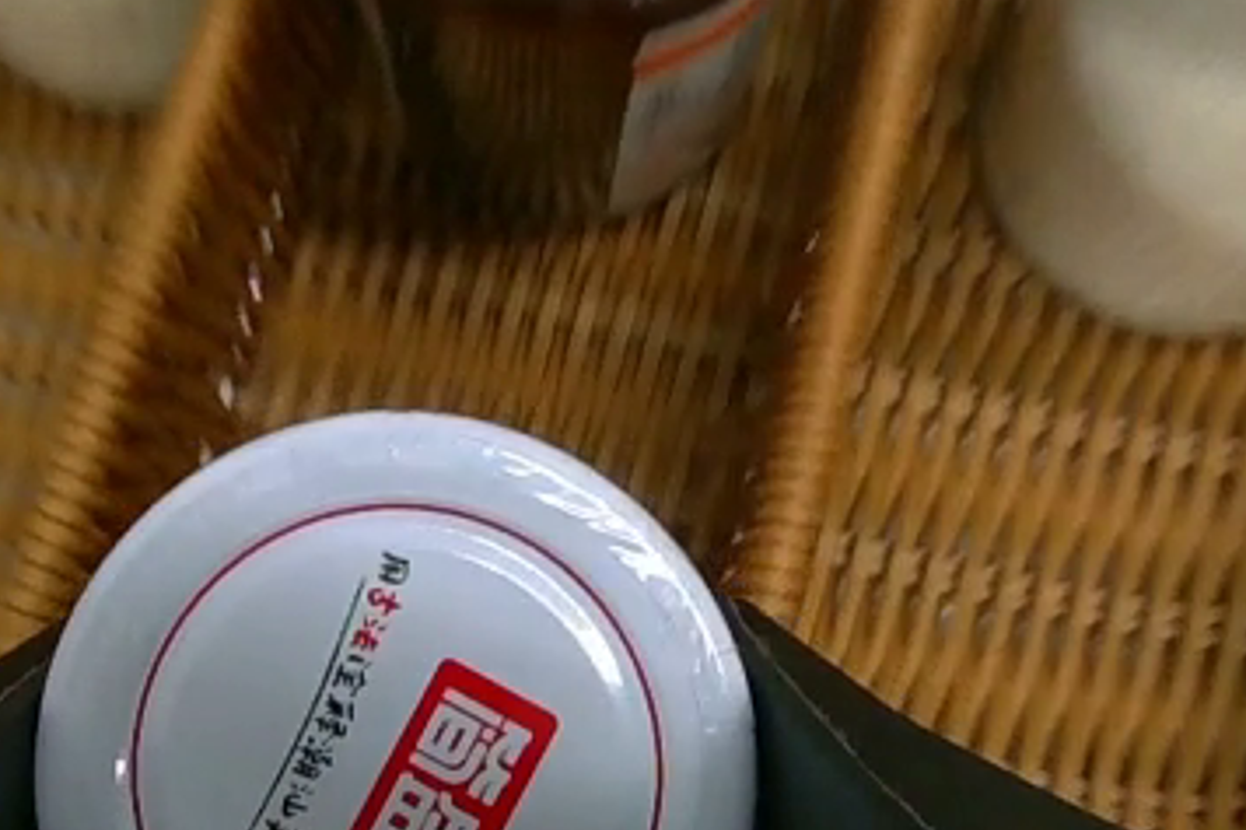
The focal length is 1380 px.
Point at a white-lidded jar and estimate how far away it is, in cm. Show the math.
Position in the image: (400, 719)
Edge pixels: (40, 779), (754, 779)
Size in the image = 754 − 40 = 714 px
Physical size ≈ 5.5 cm
Distance from the camera = focal length × physical size ÷ size in the image = 1380 × 5.5 ÷ 714 = 10.6 cm
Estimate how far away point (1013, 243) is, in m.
0.210
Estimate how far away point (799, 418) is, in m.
0.164
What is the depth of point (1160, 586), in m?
0.206
